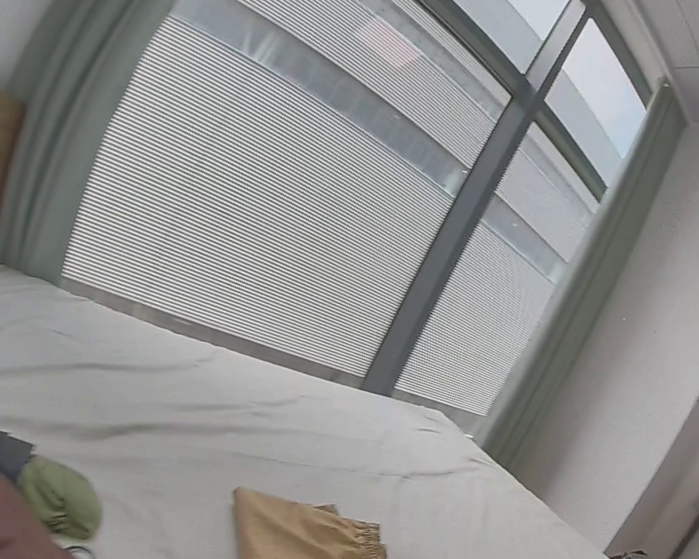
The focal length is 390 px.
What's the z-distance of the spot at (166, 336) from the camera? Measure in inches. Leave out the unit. 47.0
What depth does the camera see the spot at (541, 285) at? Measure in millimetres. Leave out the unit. 2019
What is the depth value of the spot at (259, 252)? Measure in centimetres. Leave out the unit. 150.4
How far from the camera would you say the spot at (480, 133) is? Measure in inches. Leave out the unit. 70.9
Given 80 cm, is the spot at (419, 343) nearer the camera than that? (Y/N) N
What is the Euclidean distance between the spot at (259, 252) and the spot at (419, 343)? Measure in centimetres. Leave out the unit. 83.0
